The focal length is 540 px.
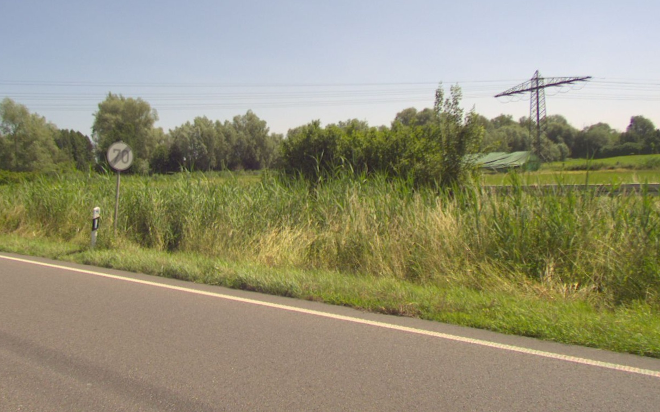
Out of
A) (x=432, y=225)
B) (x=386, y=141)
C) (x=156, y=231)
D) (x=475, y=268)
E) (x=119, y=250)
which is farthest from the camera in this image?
(x=386, y=141)

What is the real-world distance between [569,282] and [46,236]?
528 inches

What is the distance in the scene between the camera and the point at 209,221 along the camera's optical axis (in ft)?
42.0

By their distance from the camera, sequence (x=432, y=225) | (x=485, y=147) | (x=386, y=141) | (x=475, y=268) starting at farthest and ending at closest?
(x=386, y=141), (x=485, y=147), (x=432, y=225), (x=475, y=268)

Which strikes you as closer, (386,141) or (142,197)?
(142,197)

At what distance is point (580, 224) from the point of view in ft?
26.4

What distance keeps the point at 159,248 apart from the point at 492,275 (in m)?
8.14

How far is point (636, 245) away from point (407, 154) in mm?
10403

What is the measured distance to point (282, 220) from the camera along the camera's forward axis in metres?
12.0

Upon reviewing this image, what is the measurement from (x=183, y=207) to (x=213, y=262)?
2.90 meters

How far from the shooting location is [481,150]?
55.1ft

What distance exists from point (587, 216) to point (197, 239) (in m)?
7.08

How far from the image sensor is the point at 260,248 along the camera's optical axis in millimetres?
11191

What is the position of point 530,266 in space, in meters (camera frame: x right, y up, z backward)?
(2.76, -0.80, -8.16)

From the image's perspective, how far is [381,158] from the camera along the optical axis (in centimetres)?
1758

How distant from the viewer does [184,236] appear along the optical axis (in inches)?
517

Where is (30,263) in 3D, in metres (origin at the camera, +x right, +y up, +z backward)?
(-5.87, -1.13, -9.98)

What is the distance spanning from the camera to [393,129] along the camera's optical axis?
58.5 ft

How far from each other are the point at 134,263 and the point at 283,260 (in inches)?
106

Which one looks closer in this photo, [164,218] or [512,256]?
[512,256]

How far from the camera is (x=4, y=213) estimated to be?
1576cm

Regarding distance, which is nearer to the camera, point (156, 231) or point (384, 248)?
point (384, 248)

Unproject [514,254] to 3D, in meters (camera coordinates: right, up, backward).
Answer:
(2.64, -0.66, -8.42)
